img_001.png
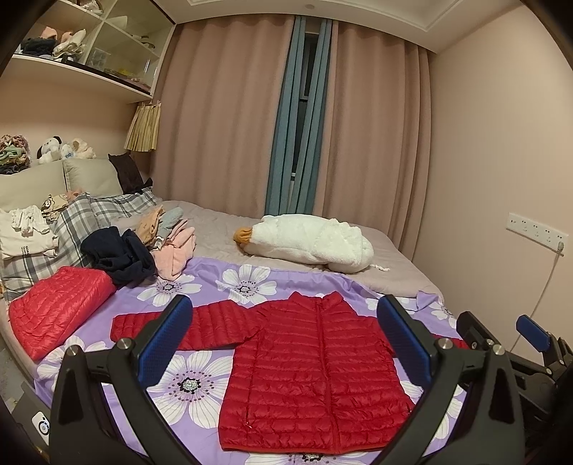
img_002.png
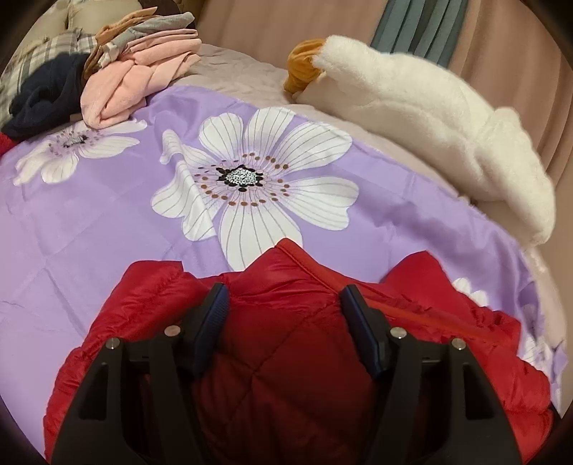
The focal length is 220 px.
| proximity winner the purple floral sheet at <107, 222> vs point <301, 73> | the purple floral sheet at <107, 222> |
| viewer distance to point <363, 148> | 218 mm |
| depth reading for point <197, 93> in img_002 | 248 mm |
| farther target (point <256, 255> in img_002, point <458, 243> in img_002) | point <458, 243> in img_002 |
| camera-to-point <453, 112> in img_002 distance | 198 mm |
